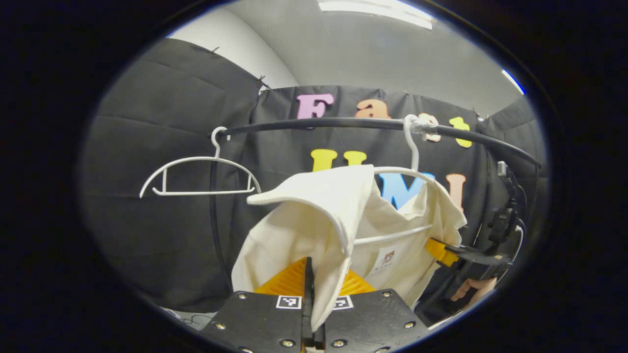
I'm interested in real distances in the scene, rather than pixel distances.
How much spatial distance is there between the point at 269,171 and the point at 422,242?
95.9cm

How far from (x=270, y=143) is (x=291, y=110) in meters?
0.336

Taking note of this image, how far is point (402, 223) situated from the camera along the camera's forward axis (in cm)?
18.4

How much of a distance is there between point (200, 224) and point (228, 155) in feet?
1.823

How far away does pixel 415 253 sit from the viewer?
7.84 inches

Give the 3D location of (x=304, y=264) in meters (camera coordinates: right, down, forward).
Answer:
(-0.007, 0.084, 0.118)

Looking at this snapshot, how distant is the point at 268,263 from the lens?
0.433 feet

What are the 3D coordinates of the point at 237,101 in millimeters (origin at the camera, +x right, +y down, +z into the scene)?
(-583, -682, 973)

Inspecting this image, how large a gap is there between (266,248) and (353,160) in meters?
0.822

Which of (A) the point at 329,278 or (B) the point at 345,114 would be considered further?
(B) the point at 345,114

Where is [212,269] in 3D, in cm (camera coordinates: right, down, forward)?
(-71.2, 73.0, 76.0)

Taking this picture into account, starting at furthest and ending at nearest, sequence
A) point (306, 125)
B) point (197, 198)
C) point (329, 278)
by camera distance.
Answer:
1. point (197, 198)
2. point (306, 125)
3. point (329, 278)

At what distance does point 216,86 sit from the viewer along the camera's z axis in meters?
0.770

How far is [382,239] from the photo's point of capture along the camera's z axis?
17.1cm

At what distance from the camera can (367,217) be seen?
0.561 ft

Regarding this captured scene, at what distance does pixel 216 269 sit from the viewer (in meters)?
0.785

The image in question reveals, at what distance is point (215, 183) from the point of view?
389mm

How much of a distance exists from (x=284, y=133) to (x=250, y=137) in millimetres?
273

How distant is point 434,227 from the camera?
0.201 meters

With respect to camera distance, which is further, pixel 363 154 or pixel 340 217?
pixel 363 154

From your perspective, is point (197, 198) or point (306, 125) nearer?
point (306, 125)

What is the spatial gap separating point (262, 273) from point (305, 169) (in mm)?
856

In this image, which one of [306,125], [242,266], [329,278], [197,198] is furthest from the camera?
[197,198]
